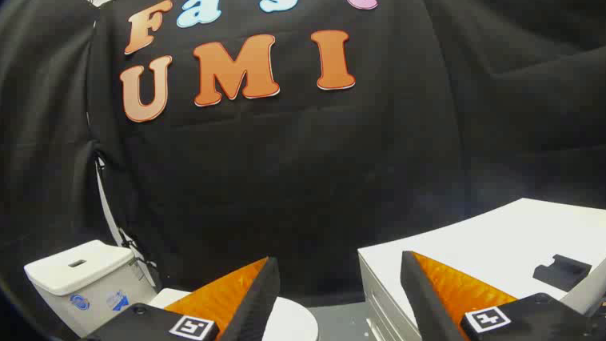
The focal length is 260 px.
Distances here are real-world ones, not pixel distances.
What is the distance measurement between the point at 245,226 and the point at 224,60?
0.969m

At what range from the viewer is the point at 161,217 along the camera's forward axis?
4.404 feet

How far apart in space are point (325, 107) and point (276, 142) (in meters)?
0.298

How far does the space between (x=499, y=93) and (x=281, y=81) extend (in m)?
1.044

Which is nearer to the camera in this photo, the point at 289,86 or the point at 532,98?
the point at 532,98

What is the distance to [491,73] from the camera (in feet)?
2.897

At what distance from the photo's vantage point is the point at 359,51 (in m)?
1.128

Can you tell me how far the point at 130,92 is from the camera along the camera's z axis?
46.54 inches

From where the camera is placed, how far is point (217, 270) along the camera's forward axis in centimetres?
137.6

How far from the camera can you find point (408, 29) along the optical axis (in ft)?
3.634

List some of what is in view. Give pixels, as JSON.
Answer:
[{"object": "white drawer cabinet", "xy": [497, 239]}, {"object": "white ceramic toilet", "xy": [82, 292]}]

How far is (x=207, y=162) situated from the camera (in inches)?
48.74

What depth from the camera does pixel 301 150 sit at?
1.208 meters

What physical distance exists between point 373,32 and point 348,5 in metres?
0.236

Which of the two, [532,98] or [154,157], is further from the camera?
[154,157]

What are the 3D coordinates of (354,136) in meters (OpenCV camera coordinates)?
(0.242, -0.183, 1.191)

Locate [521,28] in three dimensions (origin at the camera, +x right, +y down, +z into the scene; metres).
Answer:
(0.921, -0.686, 0.619)
